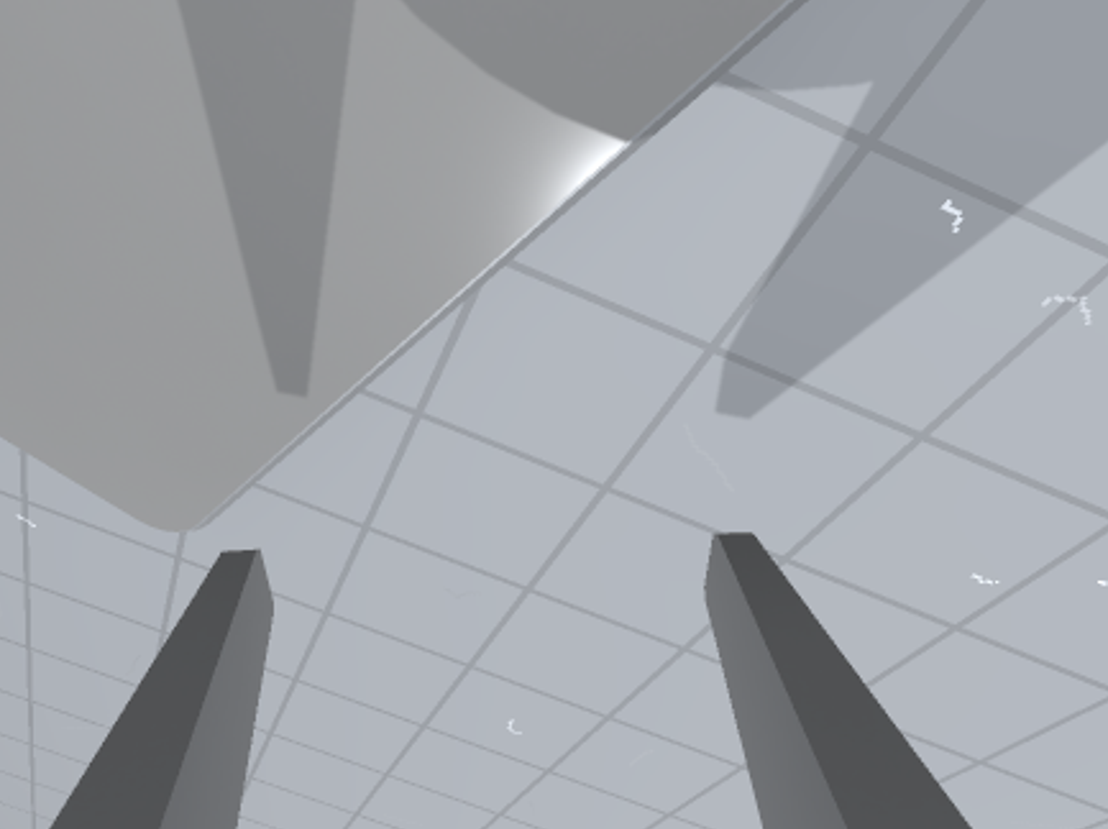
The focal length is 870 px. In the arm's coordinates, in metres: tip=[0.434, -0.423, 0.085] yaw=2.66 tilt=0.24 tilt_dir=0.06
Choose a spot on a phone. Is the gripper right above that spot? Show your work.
Phone: pixel (257, 157)
Spot straight below the gripper: (516, 428)
Gap right in the image ~ -0.031 m
Gap up in the image ~ 0.048 m
Image right, in the arm's axes = (cos(yaw), sin(yaw)) = (cos(2.66), sin(2.66)) = (-0.886, 0.463)
Image up, in the arm's axes = (-sin(yaw), cos(yaw)) = (-0.463, -0.886)
Move = gap right * image right + gap up * image up = -0.031 * (-0.886, 0.463) + 0.048 * (-0.463, -0.886) = (0.005, -0.057) m
New position = tip + move = (0.434, -0.423) + (0.005, -0.057) = (0.439, -0.480) m
Distance to move = sqrt(0.005**2 + (-0.057)**2) = 0.057 m
Lined up (within 0.02 m)? 0.057 >= 0.02, so no
